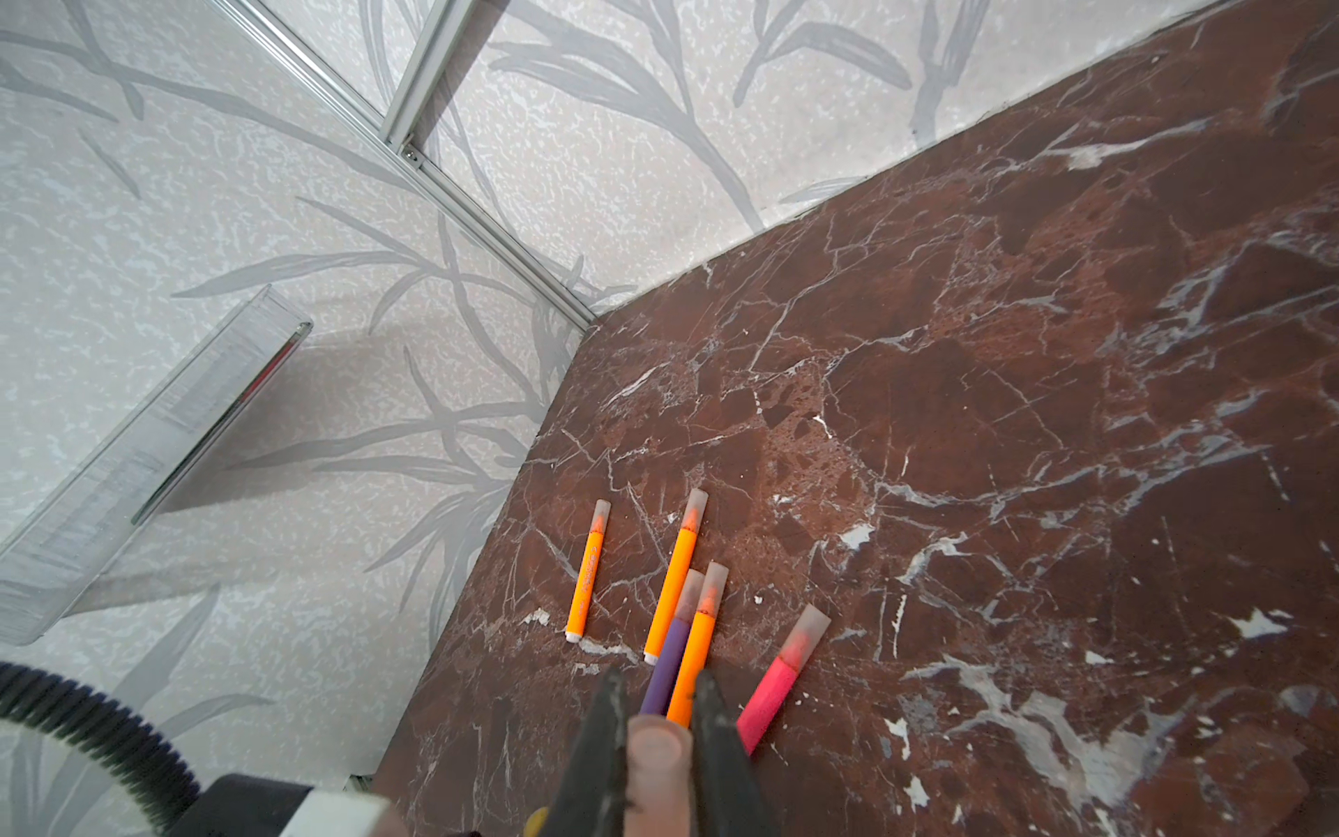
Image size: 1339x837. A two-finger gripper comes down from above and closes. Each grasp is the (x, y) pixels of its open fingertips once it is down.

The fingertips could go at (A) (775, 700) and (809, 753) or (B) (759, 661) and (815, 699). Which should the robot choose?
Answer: B

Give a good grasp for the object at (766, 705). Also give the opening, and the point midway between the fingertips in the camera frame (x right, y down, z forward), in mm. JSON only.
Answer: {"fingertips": [[769, 655], [810, 696]], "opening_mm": 35, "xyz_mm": [82, 141, 281]}

